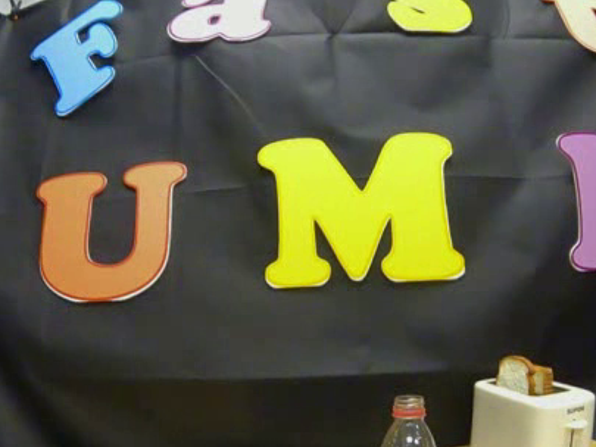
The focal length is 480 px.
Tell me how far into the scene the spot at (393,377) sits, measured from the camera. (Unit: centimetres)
72.9 centimetres
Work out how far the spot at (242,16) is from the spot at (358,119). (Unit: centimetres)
40.2 centimetres
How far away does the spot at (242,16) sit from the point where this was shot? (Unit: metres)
0.974 metres
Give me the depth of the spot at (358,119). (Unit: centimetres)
87.2 centimetres
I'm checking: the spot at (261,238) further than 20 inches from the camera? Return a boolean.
true
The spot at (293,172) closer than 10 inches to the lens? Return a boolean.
false
